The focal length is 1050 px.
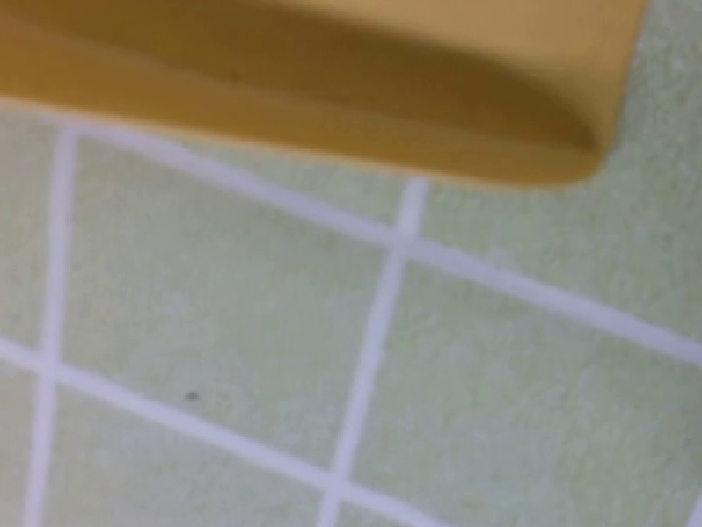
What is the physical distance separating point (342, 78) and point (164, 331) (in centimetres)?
4.7

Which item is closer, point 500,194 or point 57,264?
point 500,194

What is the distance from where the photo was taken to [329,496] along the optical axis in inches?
5.93

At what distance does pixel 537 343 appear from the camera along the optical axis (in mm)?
130

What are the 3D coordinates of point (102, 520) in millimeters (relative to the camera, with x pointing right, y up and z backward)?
(-39, -41, -169)

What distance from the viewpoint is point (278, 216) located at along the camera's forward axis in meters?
0.14

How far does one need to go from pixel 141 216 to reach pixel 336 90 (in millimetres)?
35

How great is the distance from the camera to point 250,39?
0.418 ft

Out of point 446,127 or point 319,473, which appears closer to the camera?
point 446,127

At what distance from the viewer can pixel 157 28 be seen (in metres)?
0.13

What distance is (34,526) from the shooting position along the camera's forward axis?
0.17 m

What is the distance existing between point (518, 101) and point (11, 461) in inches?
4.00

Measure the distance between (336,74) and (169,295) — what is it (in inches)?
1.65

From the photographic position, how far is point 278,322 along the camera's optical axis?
14.3cm

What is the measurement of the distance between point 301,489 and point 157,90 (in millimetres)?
60

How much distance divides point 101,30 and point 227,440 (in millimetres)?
59

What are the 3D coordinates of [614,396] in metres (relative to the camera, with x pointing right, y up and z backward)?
(0.033, -0.016, -0.128)

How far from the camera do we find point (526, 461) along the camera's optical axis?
136 mm

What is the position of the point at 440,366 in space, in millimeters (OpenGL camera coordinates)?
(12, -13, -136)

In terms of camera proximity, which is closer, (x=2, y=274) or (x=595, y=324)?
(x=595, y=324)

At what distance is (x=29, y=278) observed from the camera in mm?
156
